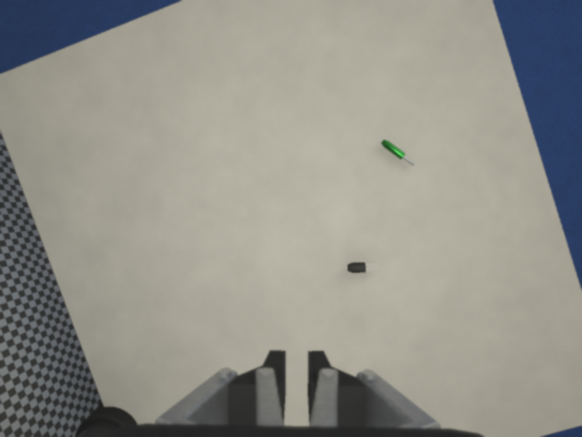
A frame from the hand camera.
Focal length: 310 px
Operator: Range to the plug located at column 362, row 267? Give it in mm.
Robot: Approximately 411 millimetres.
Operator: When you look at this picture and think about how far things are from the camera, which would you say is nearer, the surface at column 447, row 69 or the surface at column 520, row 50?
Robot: I'd say the surface at column 447, row 69.
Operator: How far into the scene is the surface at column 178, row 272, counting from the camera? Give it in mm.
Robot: It's roughly 438 millimetres from the lens.
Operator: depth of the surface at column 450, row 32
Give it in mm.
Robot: Depth: 399 millimetres.
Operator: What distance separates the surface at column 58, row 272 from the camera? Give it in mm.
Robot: Roughly 449 millimetres.
